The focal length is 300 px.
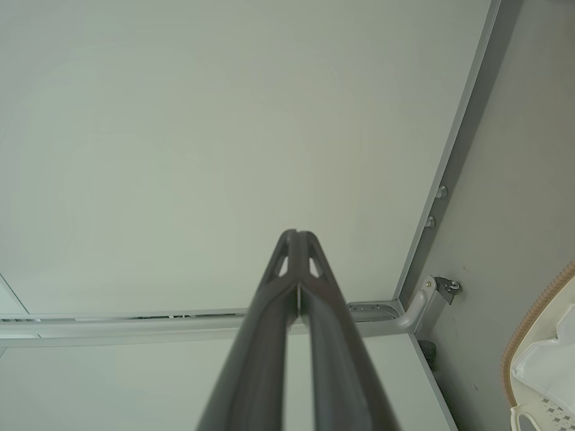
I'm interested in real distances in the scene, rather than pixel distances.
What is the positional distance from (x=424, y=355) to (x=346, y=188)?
547mm

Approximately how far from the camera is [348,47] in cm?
54.0

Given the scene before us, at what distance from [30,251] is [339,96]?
0.835m

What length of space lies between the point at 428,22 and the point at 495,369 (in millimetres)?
717

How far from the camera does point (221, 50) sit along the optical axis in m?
0.533

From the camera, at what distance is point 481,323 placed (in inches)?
25.83

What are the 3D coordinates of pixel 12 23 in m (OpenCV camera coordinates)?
(-0.479, -0.337, 0.479)

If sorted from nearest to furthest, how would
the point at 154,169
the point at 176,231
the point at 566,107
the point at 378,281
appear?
the point at 566,107 < the point at 154,169 < the point at 176,231 < the point at 378,281

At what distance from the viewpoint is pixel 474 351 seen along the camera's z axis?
681 millimetres

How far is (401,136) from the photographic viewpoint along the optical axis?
64.3 cm

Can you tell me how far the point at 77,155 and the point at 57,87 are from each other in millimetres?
138

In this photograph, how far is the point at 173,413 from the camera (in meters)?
0.633

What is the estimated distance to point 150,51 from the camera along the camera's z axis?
0.526 metres

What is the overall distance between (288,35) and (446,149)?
0.429 metres

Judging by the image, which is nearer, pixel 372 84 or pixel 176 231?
pixel 372 84

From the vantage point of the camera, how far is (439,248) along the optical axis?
0.814 metres

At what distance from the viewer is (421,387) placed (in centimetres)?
70.9

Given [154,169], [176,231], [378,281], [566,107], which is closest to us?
[566,107]

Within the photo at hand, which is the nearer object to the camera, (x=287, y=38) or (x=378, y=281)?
(x=287, y=38)

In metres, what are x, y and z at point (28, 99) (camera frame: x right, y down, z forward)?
(-0.498, -0.223, 0.542)

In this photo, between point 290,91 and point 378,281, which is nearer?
point 290,91

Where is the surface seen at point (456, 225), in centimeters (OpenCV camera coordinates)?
(43.3, 2.7, 74.4)

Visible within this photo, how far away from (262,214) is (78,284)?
559 mm
